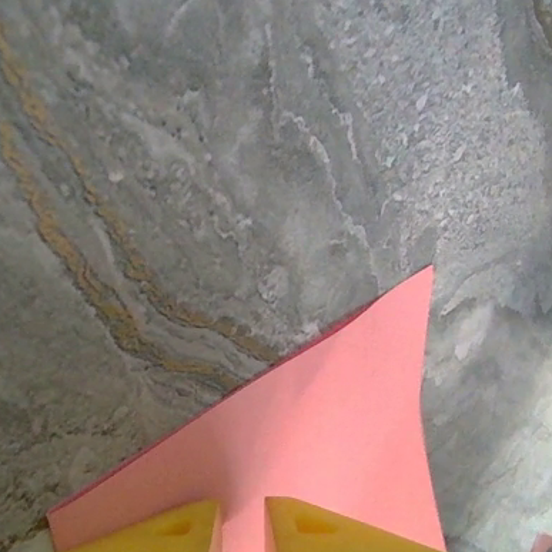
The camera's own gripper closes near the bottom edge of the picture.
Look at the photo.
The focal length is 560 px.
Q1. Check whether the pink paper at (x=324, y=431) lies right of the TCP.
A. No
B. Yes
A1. B

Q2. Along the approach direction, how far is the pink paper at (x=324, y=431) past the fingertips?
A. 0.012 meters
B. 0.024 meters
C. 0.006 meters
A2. B

